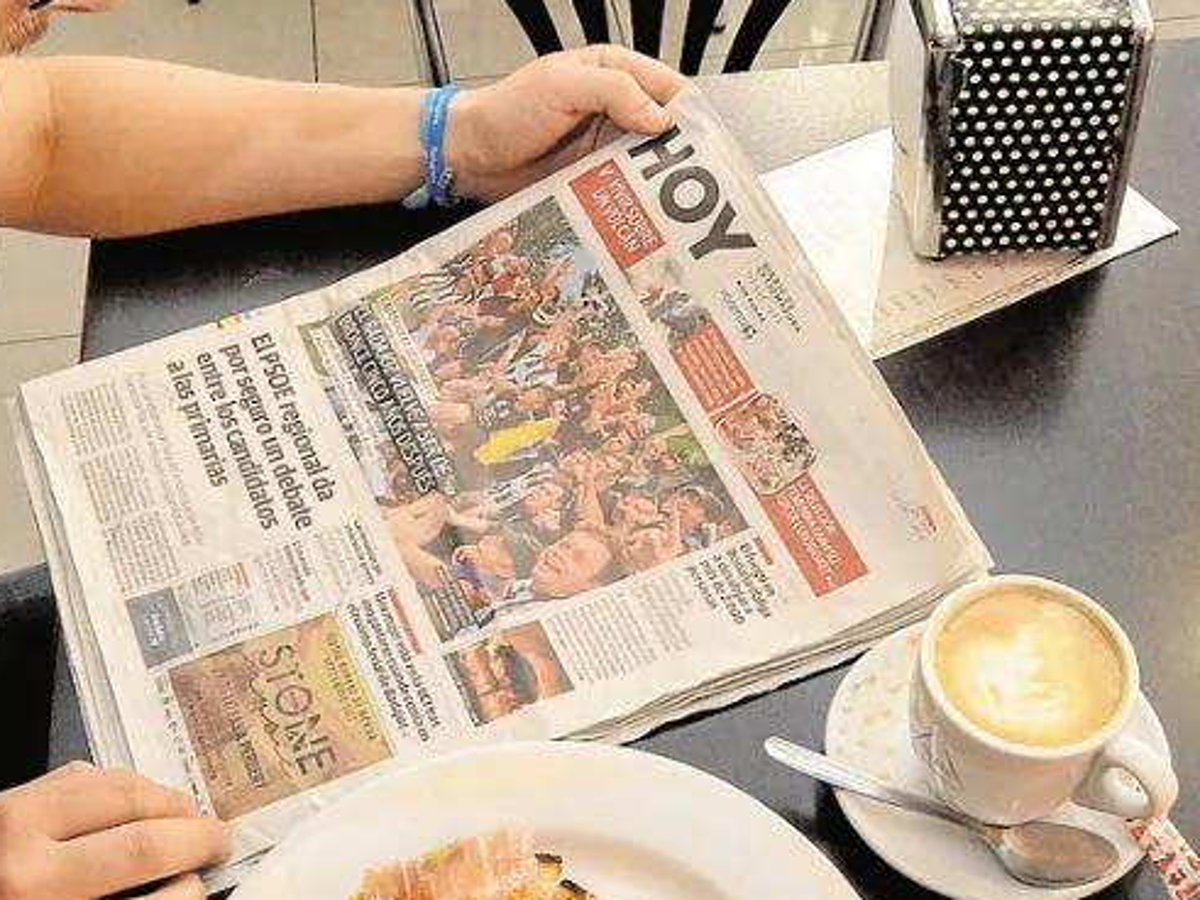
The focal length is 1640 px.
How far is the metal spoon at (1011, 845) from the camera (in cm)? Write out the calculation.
Edge pixels: (766, 754), (1121, 858)
Actual size across the line of sight: about 14.8 cm
Apparent size = sqrt((1121 - 766)^2 + (858 - 754)^2) = 370 px
Depth = focal length * actual size / apparent size = 1640 * 14.8 / 370 = 65.6 cm
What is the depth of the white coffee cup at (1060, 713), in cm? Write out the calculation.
Edge pixels: (917, 755), (1169, 755)
Actual size across the line of sight: about 9.8 cm
Apparent size = 1169 - 917 = 252 px
Depth = focal length * actual size / apparent size = 1640 * 9.8 / 252 = 63.8 cm
